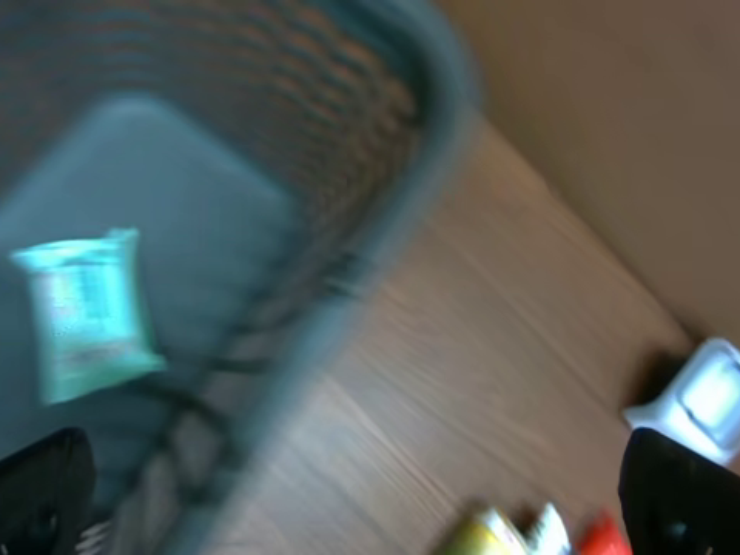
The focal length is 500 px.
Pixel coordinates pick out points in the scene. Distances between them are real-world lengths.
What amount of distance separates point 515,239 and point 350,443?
1.033 ft

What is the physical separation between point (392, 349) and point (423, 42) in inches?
13.03

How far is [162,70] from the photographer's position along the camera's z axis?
16.86 inches

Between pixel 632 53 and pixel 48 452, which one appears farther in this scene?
pixel 632 53

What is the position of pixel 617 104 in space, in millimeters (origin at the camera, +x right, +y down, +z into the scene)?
(267, -187, 549)

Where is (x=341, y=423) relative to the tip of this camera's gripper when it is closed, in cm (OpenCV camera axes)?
(-2.4, 11.3, 40.8)

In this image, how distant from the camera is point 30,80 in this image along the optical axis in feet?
1.187

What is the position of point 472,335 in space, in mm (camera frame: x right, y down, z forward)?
(116, 66, 574)

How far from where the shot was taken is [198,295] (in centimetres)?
45.3

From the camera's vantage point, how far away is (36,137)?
15.95 inches

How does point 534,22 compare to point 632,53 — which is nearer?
point 632,53

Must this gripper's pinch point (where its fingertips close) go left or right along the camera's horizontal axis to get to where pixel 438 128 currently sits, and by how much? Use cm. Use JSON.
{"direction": "right", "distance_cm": 4.2}

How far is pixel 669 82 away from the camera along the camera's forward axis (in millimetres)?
500

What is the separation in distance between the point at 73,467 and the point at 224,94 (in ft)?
1.267

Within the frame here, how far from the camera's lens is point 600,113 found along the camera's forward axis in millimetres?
568

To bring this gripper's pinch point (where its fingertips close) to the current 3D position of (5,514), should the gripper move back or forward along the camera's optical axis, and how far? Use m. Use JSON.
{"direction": "back", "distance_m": 0.026}

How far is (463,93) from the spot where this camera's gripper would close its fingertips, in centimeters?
23.3

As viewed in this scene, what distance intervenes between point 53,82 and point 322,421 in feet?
1.248

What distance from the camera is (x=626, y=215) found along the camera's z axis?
632mm

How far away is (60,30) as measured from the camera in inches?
14.12

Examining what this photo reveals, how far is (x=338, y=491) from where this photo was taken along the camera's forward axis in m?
0.488

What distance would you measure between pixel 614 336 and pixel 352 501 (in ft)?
1.268

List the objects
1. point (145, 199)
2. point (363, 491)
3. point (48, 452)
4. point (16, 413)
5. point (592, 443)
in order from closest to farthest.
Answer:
point (48, 452) < point (16, 413) < point (145, 199) < point (363, 491) < point (592, 443)

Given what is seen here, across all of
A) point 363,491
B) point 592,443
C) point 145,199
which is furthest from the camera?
point 592,443

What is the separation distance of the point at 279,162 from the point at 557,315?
0.380m

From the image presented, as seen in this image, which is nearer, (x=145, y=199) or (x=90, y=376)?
(x=90, y=376)

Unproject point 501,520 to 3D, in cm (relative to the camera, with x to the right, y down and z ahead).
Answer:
(12.9, 23.9, 49.5)
